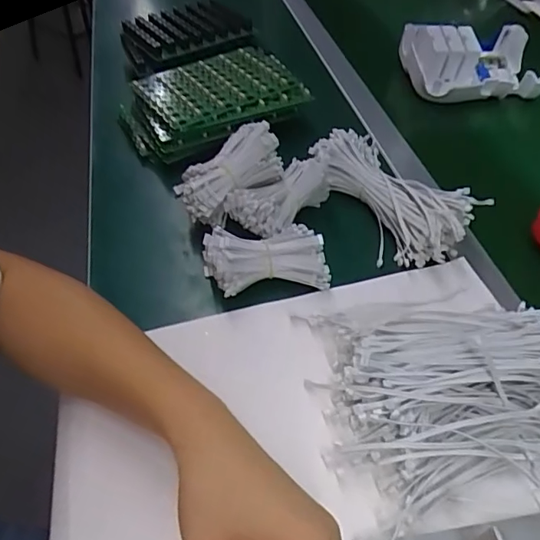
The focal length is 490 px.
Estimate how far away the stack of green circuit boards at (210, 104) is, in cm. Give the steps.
Opposite edges: (138, 146), (310, 92)
Actual size ≈ 22.9 cm
Apparent size = √((310 − 138)² + (146 − 92)²) = 180 px
Depth = focal length × actual size / apparent size = 490 × 22.9 / 180 = 62.3 cm
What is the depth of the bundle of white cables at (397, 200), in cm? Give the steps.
Opposite edges: (308, 153), (465, 234)
Actual size ≈ 18.6 cm
Apparent size = √((465 − 308)² + (234 − 153)²) = 177 px
Depth = focal length × actual size / apparent size = 490 × 18.6 / 177 = 51.5 cm
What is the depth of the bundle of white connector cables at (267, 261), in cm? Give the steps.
Opposite edges: (203, 268), (325, 258)
Actual size ≈ 11.3 cm
Apparent size = √((325 − 203)² + (268 − 258)²) = 122 px
Depth = focal length × actual size / apparent size = 490 × 11.3 / 122 = 45.4 cm
